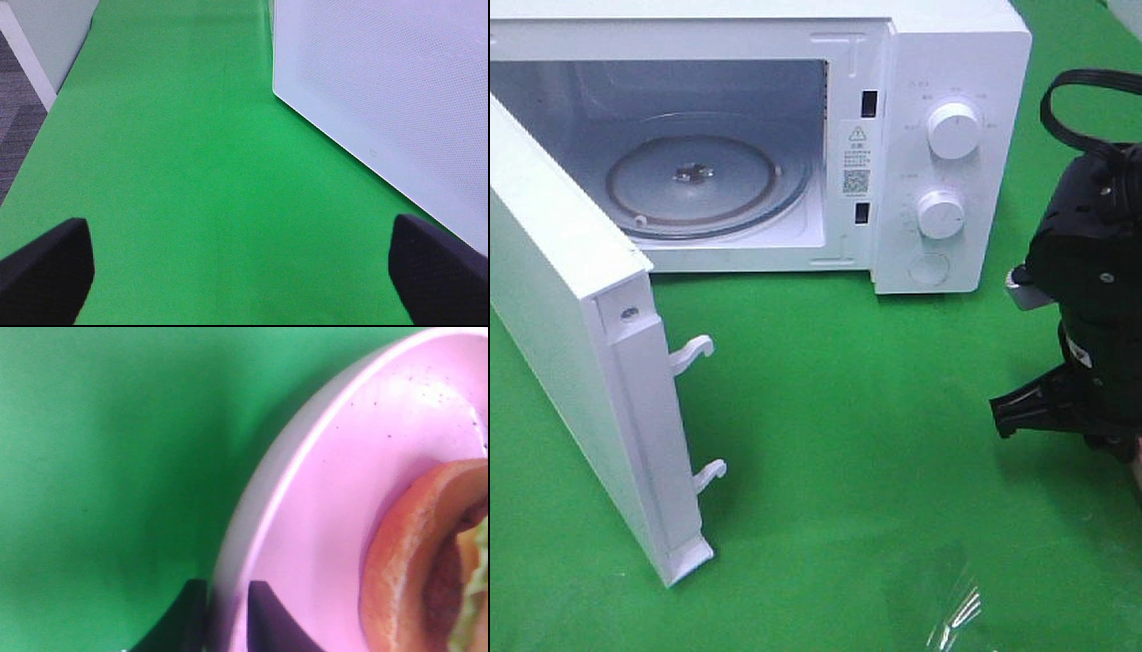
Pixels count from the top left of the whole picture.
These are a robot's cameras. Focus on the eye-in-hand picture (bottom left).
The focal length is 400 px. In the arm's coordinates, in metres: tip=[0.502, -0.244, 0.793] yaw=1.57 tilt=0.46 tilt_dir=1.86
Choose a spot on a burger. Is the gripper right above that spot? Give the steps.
Burger: at (423, 592)
Spot straight below the gripper: (193, 571)
Offset right in the picture ≈ 0.072 m
Offset up in the picture ≈ -0.005 m
Picture right, in the arm's axes = (cos(yaw), sin(yaw)) = (cos(1.57), sin(1.57)) = (0.001, 1.000)
Picture up, in the arm's axes = (-sin(yaw), cos(yaw)) = (-1.000, 0.001)
Move = offset right × picture right + offset up × picture up = 0.072 × (0.001, 1.000) + (-0.005) × (-1.000, 0.001) = (0.005, 0.072) m
New position = tip + move = (0.502, -0.244) + (0.005, 0.072) = (0.507, -0.172) m
Length of the move = √(0.005² + 0.072²) = 0.072 m
Lined up (within 0.02 m)? 0.072 ≥ 0.02, so no
